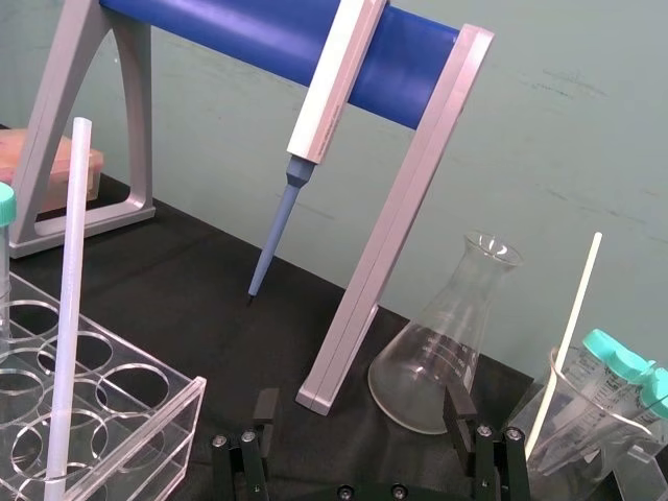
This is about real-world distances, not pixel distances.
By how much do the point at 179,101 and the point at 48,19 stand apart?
1.083 feet

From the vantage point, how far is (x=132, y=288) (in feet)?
1.156

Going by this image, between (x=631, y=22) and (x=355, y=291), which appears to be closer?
(x=355, y=291)

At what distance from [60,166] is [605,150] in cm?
65.1

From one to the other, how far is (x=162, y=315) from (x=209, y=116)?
524mm

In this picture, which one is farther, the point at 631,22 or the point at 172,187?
the point at 172,187

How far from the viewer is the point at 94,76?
806 millimetres

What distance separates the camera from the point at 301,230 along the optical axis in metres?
0.759

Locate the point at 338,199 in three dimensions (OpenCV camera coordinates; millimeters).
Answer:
(1, -99, 714)

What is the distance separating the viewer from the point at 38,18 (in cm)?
81.2

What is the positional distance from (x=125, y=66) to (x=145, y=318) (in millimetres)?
228

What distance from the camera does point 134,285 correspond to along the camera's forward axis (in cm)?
35.8

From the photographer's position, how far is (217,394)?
0.286 m

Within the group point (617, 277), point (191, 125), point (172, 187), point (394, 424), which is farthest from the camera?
point (172, 187)

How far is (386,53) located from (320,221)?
1.587ft

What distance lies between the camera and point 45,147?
0.313m

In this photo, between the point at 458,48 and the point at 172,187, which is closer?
the point at 458,48

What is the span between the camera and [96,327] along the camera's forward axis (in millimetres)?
206

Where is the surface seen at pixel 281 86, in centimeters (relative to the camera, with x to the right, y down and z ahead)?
(-9.5, -28.7, 68.6)

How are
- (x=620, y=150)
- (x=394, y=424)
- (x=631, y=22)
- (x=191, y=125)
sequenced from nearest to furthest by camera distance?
(x=394, y=424), (x=631, y=22), (x=620, y=150), (x=191, y=125)

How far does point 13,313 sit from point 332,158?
19.86 inches

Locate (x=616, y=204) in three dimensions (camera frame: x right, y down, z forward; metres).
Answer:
(0.383, -0.073, 0.561)

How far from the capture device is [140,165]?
431 mm
